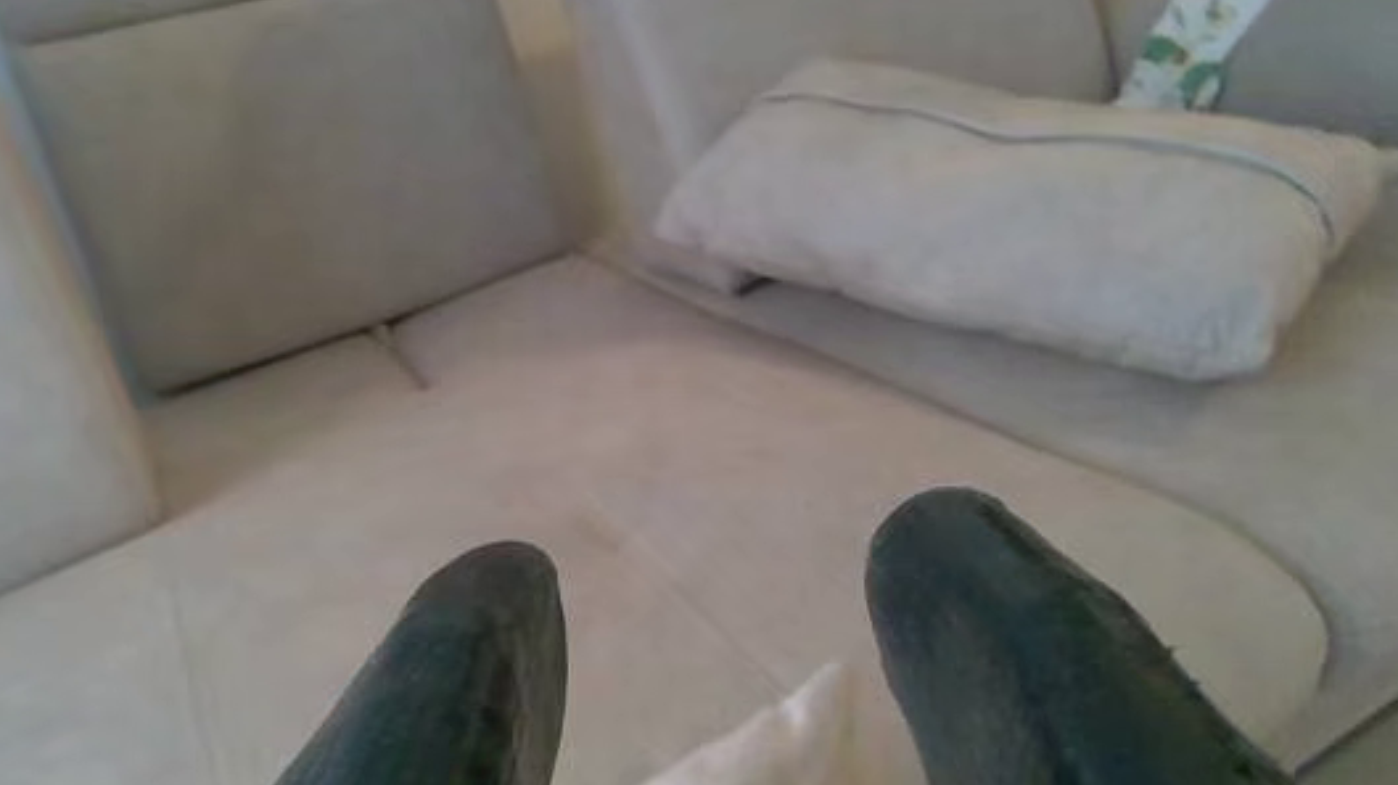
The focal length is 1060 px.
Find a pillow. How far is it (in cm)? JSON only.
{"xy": [1156, 241], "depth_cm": 72.8}
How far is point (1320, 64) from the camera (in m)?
1.030
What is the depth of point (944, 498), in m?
0.101
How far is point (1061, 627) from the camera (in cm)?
7.3
